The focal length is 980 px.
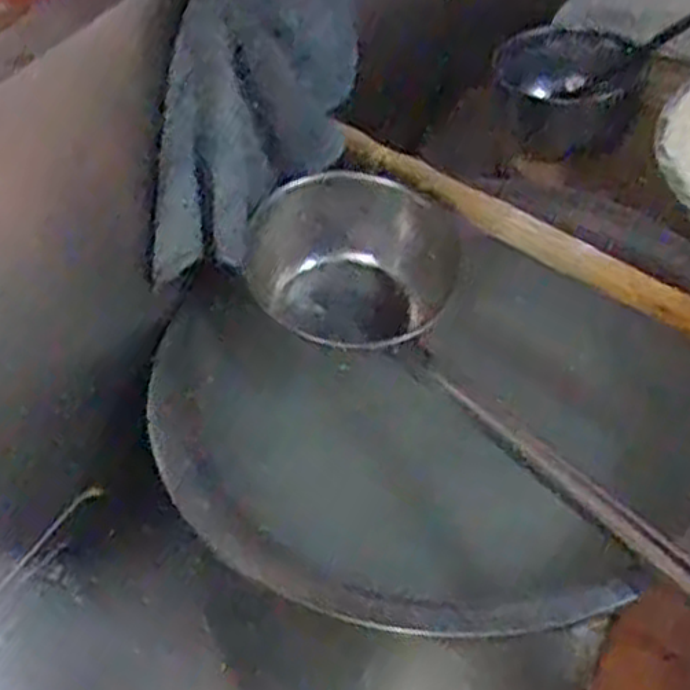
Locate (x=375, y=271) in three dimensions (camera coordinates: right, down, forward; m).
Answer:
(0.029, -0.067, 0.902)

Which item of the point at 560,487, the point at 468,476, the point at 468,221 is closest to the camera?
the point at 560,487

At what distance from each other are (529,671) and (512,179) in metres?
0.526

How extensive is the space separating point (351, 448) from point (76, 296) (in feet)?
0.826

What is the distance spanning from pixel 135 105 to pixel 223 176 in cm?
8.5

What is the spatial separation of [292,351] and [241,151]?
6.46 inches

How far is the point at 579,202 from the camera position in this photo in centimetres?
99.0

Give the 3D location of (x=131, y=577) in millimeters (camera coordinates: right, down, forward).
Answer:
(-172, 187, 787)

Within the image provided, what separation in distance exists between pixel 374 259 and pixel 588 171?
0.838ft

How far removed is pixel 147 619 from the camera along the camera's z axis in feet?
2.541

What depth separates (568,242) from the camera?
806mm

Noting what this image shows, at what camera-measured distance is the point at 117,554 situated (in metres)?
0.791

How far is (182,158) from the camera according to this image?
2.543 feet

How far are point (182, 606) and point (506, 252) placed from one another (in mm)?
400

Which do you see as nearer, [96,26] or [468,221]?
[96,26]

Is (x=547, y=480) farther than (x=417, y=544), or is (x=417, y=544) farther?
(x=417, y=544)

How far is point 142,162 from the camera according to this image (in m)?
0.770

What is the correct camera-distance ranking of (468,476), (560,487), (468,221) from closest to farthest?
(560,487), (468,476), (468,221)

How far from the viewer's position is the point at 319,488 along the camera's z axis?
0.798 metres

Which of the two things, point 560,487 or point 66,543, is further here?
point 66,543

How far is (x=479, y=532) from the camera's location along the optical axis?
0.744 metres

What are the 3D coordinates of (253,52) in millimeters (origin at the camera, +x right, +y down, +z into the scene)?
(-75, -241, 813)

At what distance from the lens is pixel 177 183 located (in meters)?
0.780
